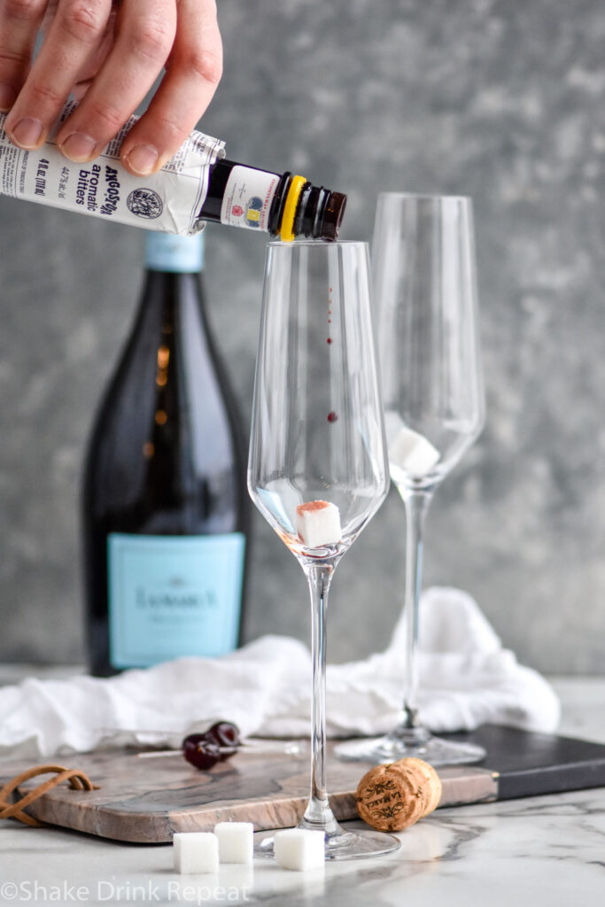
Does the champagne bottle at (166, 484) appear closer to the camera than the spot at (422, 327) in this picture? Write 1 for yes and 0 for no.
0

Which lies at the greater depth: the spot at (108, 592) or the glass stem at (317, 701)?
the spot at (108, 592)

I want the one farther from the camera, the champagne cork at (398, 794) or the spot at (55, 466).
the spot at (55, 466)

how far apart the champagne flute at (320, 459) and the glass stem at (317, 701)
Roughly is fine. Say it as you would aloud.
nine centimetres

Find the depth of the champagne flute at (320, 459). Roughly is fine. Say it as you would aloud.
sixty-nine centimetres

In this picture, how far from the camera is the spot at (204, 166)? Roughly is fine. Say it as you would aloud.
seventy-five centimetres

